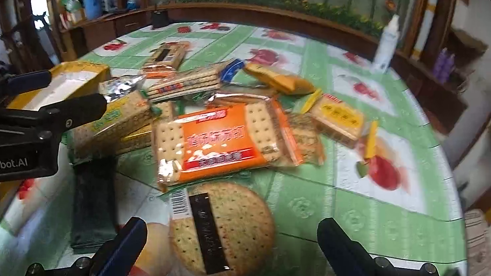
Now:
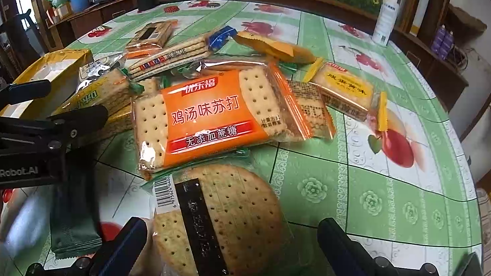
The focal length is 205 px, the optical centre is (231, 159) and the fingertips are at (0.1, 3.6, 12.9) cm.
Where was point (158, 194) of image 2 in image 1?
[174, 203]
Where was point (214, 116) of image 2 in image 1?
[223, 143]
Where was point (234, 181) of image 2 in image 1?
[237, 197]
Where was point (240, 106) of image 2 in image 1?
[244, 135]
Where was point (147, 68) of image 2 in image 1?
[164, 92]
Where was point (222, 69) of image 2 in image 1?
[231, 101]
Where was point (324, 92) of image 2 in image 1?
[319, 123]
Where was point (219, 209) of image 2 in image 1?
[223, 218]
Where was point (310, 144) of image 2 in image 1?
[303, 168]
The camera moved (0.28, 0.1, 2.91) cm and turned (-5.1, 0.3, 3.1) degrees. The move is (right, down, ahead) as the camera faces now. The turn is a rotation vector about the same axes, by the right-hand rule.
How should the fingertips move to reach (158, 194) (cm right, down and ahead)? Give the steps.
Same point in image 1: (174, 203)
Lens distortion: small
With the camera's turn undone = (174, 203) rotated by (5.1, -0.3, -3.1) degrees = (176, 187)
Disparity in x = 176 - 158 = 18 px
Pixels from centre = 176 - 231 = -55 px
Depth = (focal length * move right - pixels from centre * move ahead) / disparity = (205 * 0.28 - (-55) * 2.91) / 18 = (57.4 - (-160.05)) / 18 = 217.45 / 18 = 12.1 cm
Right of the camera ~ -4.6 cm
Down from the camera ~ 2.2 cm
Offset = (right, down, depth) - fingertips = (-4.6, 2.2, 12.1) - (0.1, 3.6, 12.9) = (-4.7, -1.4, -0.8) cm
Is that point where the fingertips would close? maybe
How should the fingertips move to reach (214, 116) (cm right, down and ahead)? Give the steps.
Same point in image 1: (223, 143)
Lens distortion: small
With the camera's turn undone = (223, 143) rotated by (5.1, -0.3, -3.1) degrees = (220, 125)
Disparity in y = 125 - 116 = 9 px, too small to triangulate
Estimated depth ~ 13.1 cm
Right of the camera = (x - centre x) * depth / focal length = (214 - 231) * 13.1 / 205 = -1.1 cm
Down from the camera = (y - centre y) * depth / focal length = (116 - 159) * 13.1 / 205 = -2.7 cm
Offset = (right, down, depth) - fingertips = (-1.1, -2.7, 13.1) - (0.1, 3.6, 12.9) = (-1.2, -6.3, 0.2) cm
Is that point where the fingertips would close? no
